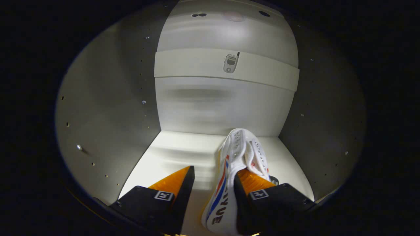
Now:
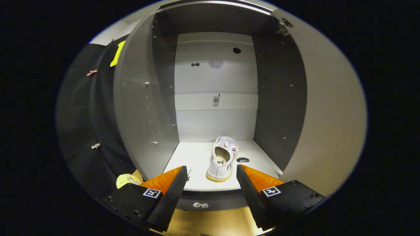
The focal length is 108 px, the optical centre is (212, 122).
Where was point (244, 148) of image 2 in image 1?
[271, 155]
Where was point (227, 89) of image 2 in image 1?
[251, 49]
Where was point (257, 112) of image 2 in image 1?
[294, 95]
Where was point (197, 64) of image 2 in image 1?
[203, 14]
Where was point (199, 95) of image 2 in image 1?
[200, 52]
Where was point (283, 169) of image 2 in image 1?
[318, 196]
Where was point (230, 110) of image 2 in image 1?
[253, 83]
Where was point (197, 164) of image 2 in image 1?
hidden
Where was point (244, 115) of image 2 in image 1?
[275, 96]
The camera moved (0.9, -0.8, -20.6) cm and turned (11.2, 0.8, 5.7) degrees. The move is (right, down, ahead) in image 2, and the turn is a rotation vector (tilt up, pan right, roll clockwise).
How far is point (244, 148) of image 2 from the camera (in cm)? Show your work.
In image 1: (271, 155)
Lens distortion: too large to triangulate
Estimated depth ≈ 40.3 cm
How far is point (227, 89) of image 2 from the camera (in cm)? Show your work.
In image 1: (251, 49)
Lens distortion: too large to triangulate
Estimated depth ≈ 41.8 cm
